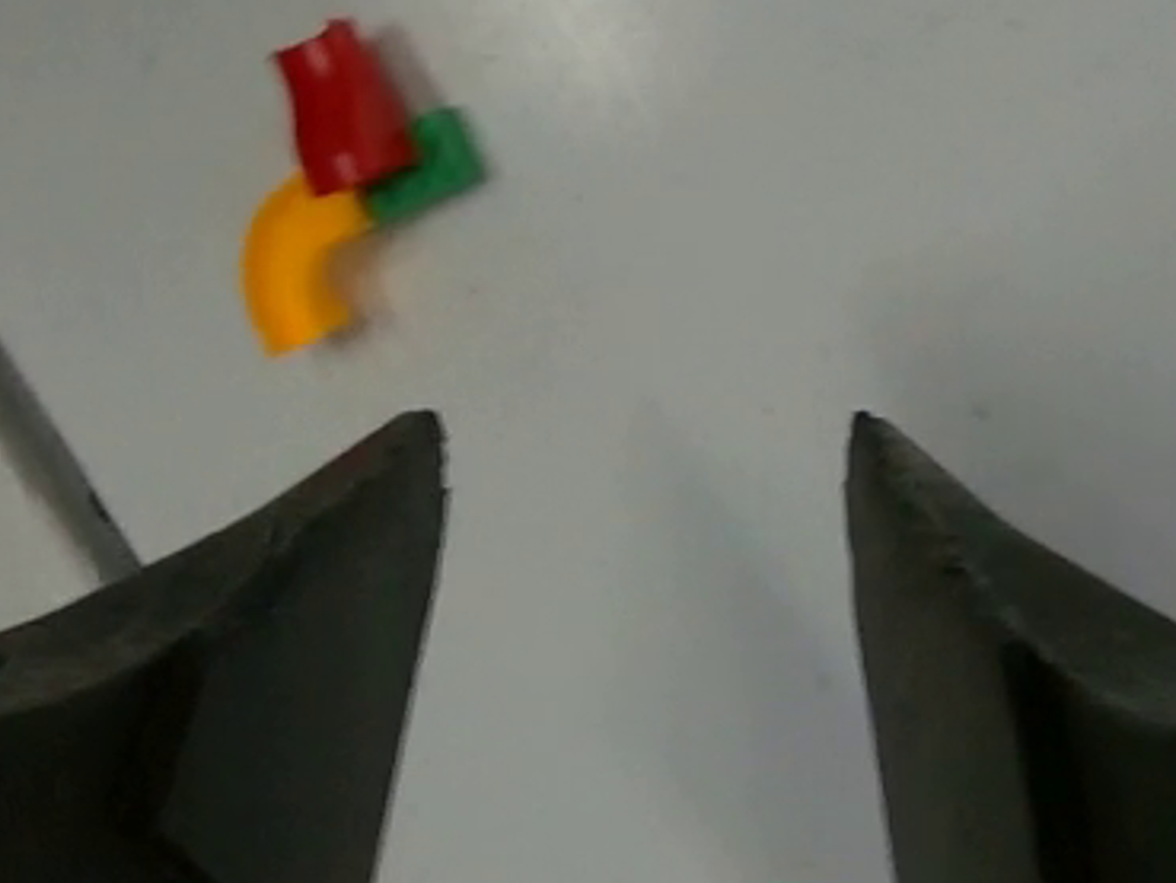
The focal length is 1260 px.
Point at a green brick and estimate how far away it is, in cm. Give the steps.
Position in the image: (450, 164)
Edges: (363, 192), (473, 140)
Size in the image = sqrt((473 - 363)^2 + (192 - 140)^2) = 122 px
True size: about 2.5 cm
Depth = focal length * true size / size in the image = 1260 * 2.5 / 122 = 25.8 cm
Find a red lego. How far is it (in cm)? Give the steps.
Position in the image: (352, 132)
Edges: (318, 35), (367, 183)
Size in the image = sqrt((367 - 318)^2 + (183 - 35)^2) = 156 px
True size: about 3.3 cm
Depth = focal length * true size / size in the image = 1260 * 3.3 / 156 = 26.7 cm
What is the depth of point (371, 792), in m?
0.111
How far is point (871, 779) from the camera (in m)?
0.108
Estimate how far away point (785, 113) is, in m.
0.248
